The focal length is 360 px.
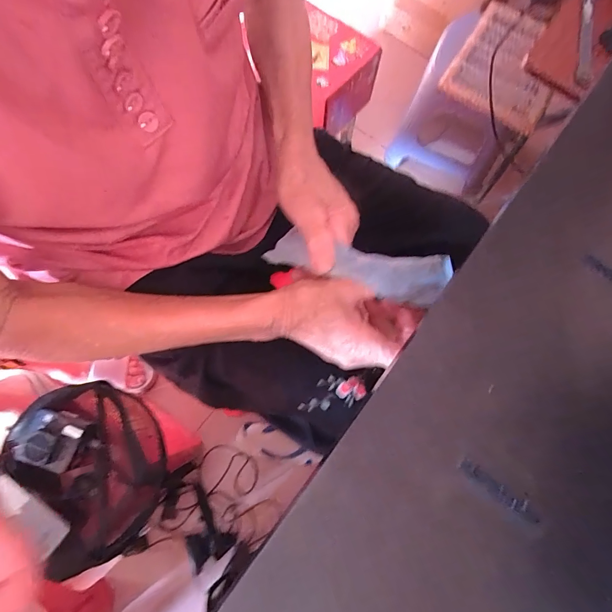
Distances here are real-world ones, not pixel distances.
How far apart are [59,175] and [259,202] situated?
22.2 centimetres

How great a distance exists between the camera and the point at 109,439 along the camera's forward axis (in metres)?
0.581

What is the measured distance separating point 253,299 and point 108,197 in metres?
0.128

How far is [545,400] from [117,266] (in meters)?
0.546

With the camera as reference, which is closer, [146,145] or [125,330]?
[146,145]

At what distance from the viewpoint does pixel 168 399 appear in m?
0.927

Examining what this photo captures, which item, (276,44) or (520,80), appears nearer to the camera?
(276,44)

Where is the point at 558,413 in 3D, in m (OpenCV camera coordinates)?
(0.331, 0.140, 0.469)

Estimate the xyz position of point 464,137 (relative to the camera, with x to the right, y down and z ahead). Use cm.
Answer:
(49.9, -53.1, 112.7)

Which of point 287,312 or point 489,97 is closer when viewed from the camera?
point 287,312

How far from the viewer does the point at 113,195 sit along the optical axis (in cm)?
24.9

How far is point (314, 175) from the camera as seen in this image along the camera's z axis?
0.998 ft

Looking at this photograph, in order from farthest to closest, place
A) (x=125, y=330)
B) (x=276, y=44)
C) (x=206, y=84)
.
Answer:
1. (x=276, y=44)
2. (x=125, y=330)
3. (x=206, y=84)

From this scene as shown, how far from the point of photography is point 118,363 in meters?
0.910

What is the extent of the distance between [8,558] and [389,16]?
1.694 meters

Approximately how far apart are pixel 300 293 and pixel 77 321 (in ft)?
0.571

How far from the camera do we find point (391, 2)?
1.295 metres

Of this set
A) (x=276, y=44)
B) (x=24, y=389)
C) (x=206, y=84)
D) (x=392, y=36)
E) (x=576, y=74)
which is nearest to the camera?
(x=206, y=84)

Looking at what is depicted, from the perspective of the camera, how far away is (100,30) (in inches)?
6.47

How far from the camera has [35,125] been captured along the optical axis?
7.23 inches

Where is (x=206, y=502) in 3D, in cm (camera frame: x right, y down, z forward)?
(-24.1, 47.7, 86.9)

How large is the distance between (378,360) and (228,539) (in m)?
0.796

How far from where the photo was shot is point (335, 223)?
29.9cm
